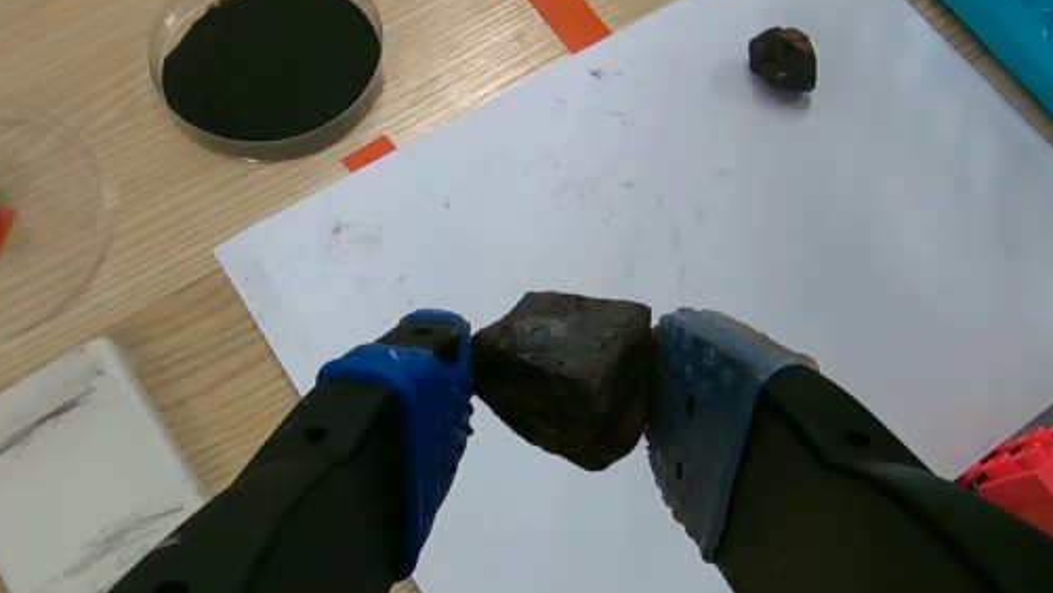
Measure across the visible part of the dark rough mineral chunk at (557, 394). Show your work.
Real span ≈ 2.8 cm
Endpoints: (551, 450), (570, 295)
Span in the image = √((570 − 551)² + (450 − 295)²) = 156 px
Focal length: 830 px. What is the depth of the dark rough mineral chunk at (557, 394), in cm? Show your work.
Distance from the camera = focal length × real span / span in the image = 830 × 2.8 / 156 = 14.9 cm
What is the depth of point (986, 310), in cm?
30.1
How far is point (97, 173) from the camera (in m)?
0.303
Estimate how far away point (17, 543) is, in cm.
24.6
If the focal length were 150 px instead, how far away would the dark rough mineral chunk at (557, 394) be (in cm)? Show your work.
Distance from the camera = focal length × real span / span in the image = 150 × 2.8 / 156 = 2.7 cm
